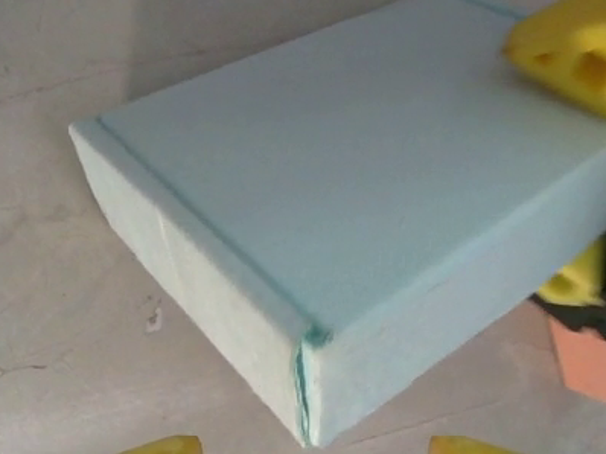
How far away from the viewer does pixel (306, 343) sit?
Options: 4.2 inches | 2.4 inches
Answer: 4.2 inches
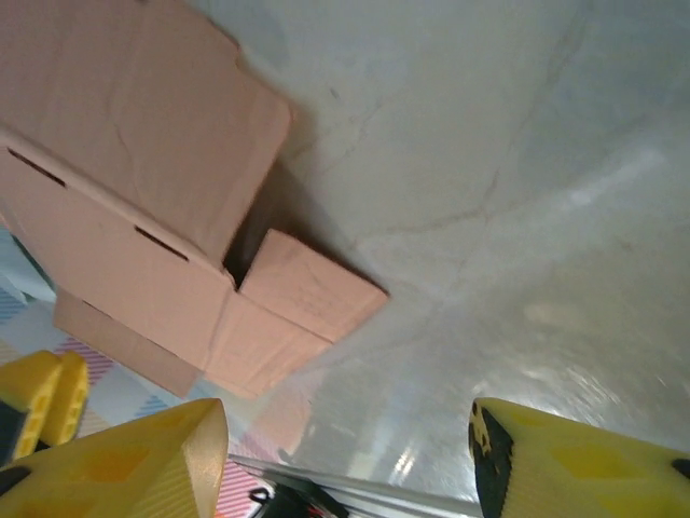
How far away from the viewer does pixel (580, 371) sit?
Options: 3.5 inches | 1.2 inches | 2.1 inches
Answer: 3.5 inches
